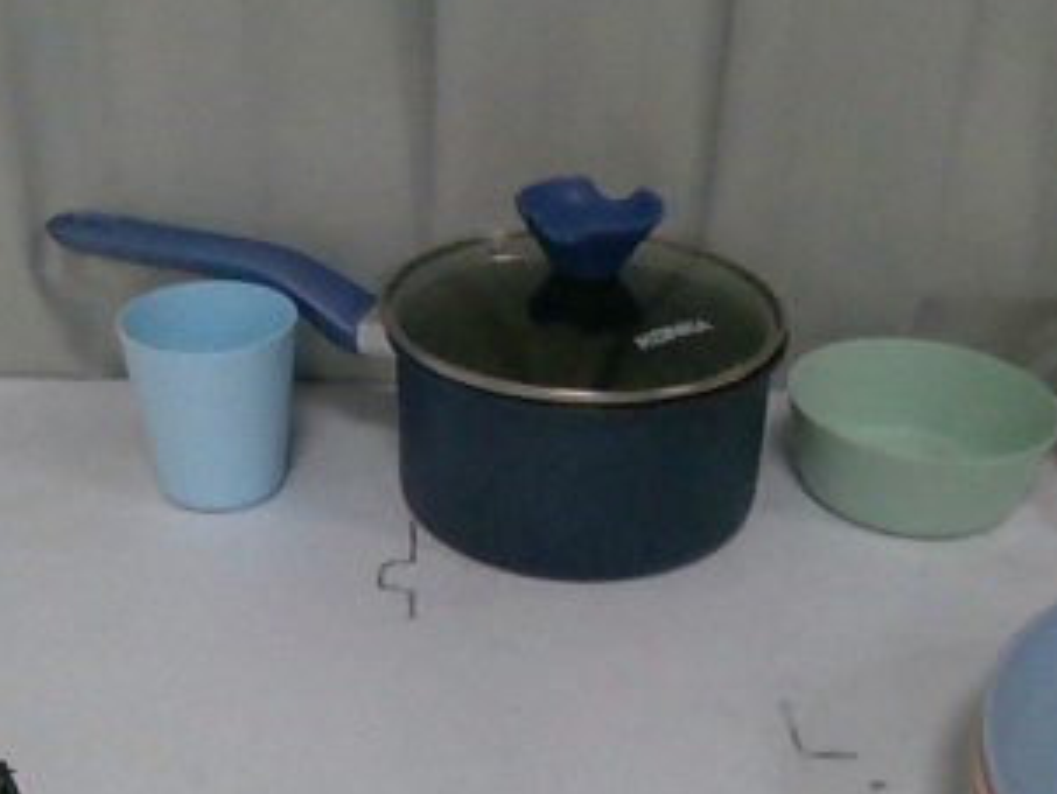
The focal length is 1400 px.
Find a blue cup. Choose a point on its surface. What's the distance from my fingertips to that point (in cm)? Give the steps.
Where the fingertips would meet: pixel (559, 780), depth ≈ 10.2 cm
Blue cup: pixel (208, 344), depth ≈ 63.0 cm
Forward = object depth - fingertip depth = 63.0 - 10.2 = 52.8 cm
Right of the fingertips ≈ -11.2 cm
Down from the fingertips ≈ -8.5 cm
Total distance = sqrt(forward^2 + right^2 + down^2) = sqrt(52.8^2 + (-11.2)^2 + (-8.5)^2) = 54.6 cm
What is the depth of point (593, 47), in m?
0.60
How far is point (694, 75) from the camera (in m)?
0.60
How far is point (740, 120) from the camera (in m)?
0.61
